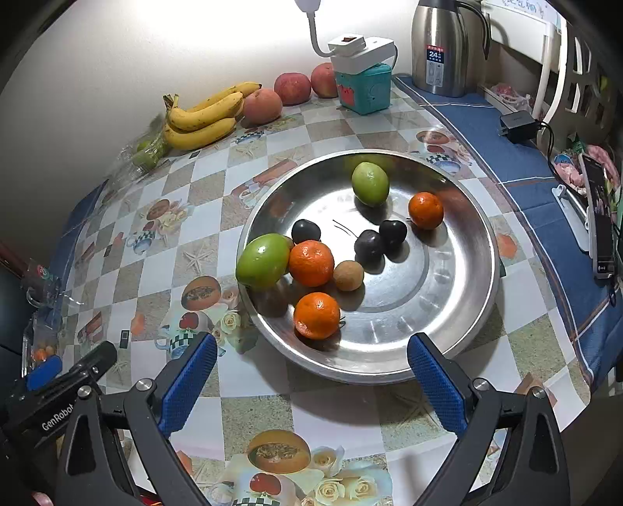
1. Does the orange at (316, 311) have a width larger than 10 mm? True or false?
true
